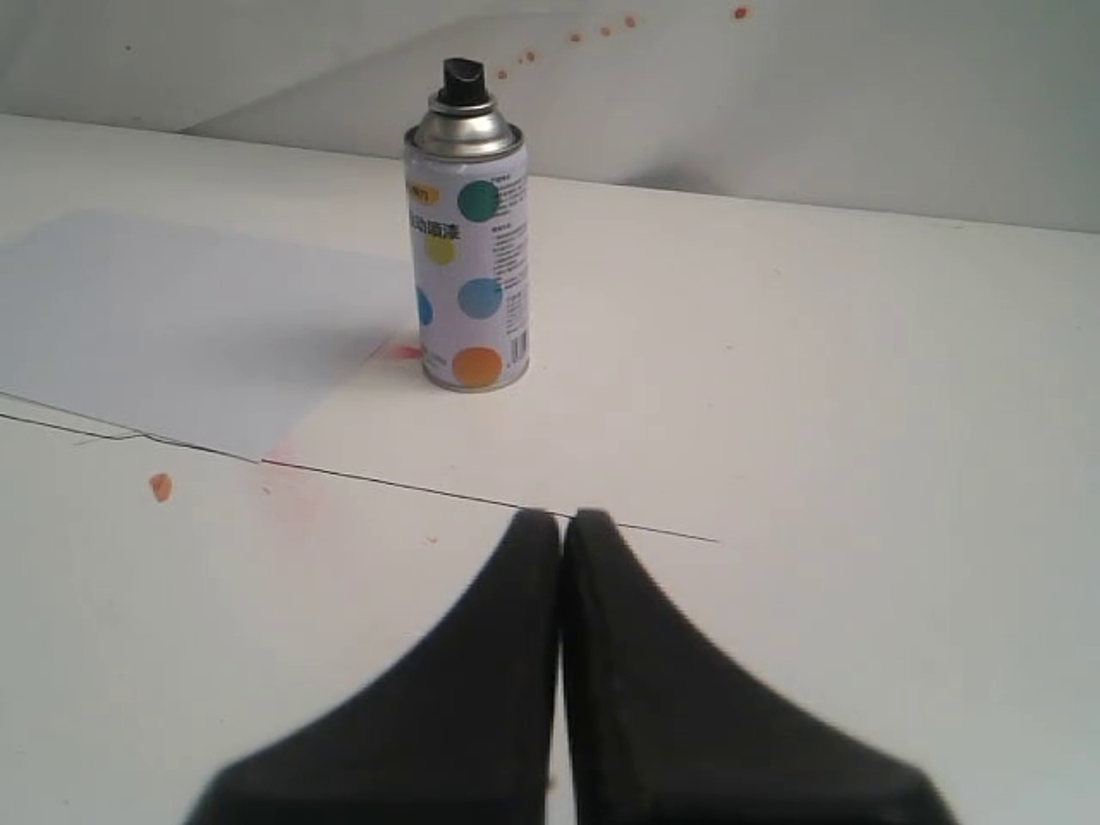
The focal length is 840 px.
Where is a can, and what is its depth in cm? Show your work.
Location: (466, 258)
Opposite edges: (465, 59), (465, 391)
Size in pixels = 391 - 59 = 332 px
Real size ≈ 16.8 cm
Depth = focal length * real size / size in pixels = 840 * 16.8 / 332 = 42.5 cm
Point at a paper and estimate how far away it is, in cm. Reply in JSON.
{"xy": [174, 329], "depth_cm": 51.4}
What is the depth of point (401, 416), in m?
0.445
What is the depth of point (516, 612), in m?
0.092
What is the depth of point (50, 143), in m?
0.782
